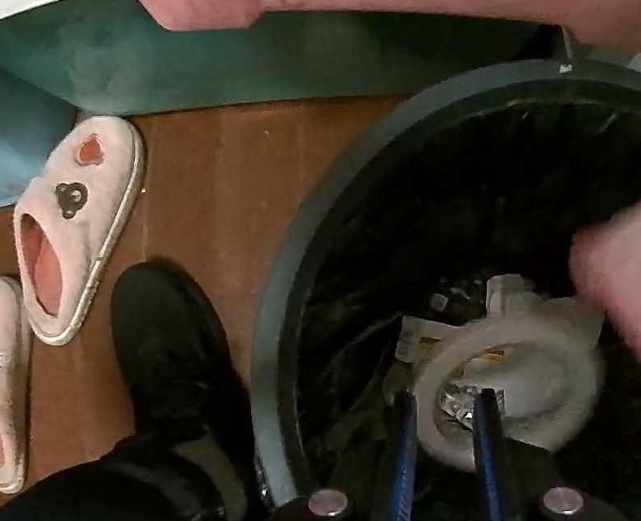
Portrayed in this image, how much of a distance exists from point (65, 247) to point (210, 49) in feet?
0.82

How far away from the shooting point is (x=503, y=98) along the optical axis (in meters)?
0.19

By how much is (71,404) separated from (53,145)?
291 millimetres

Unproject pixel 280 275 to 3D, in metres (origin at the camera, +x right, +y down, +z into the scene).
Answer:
(-0.015, 0.005, 0.184)

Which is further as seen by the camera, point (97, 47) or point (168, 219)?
point (168, 219)

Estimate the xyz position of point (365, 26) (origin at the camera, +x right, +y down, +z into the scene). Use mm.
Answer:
(26, -174, 346)

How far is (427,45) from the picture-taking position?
36.8 centimetres

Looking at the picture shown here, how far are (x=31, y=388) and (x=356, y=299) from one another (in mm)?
488

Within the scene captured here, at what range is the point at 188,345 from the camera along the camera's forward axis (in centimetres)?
44.5

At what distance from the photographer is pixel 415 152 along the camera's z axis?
7.96 inches

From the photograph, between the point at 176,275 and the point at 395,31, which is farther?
the point at 176,275

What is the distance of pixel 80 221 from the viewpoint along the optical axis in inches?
19.31

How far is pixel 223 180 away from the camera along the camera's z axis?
52.7cm

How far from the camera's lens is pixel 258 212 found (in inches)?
20.25

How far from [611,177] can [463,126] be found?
0.10 m

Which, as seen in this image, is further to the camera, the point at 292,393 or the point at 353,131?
the point at 353,131

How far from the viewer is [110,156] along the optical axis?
515 millimetres
